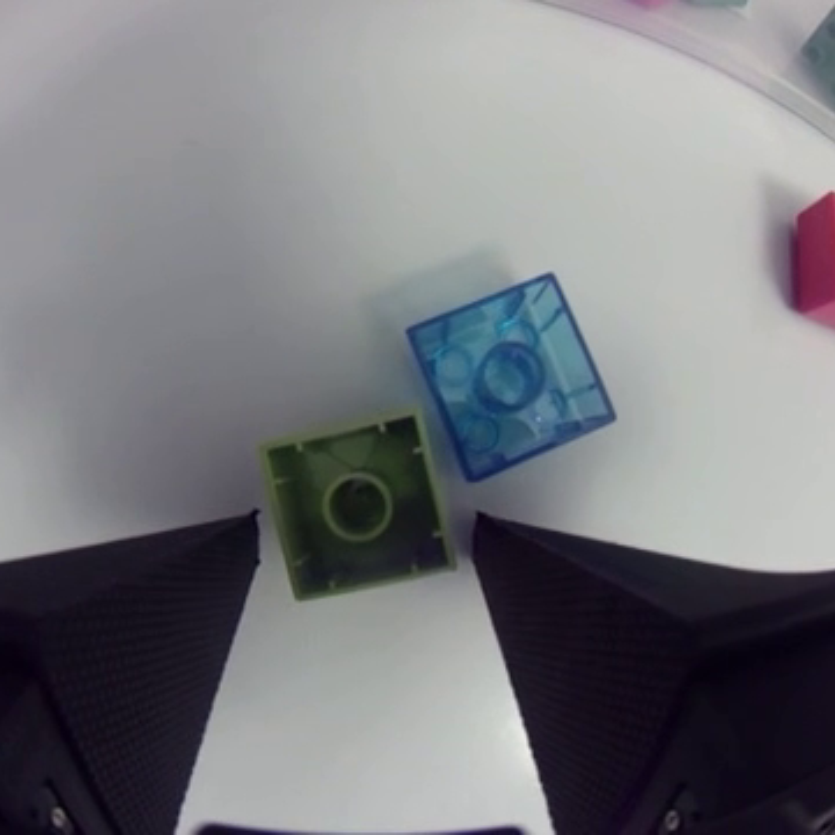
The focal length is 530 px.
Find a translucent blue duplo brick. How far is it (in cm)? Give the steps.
Position in the image: (509, 379)
Edges: (478, 300), (542, 452)
Apparent span = √((542 − 478)² + (452 − 300)²) = 165 px
Physical span ≈ 3.1 cm
Distance from the camera = focal length × physical span ÷ apparent span = 530 × 3.1 ÷ 165 = 10.0 cm
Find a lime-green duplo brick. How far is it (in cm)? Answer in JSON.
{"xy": [356, 504], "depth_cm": 10.1}
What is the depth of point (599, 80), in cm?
12.5
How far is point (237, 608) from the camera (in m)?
0.103
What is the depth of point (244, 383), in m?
0.123
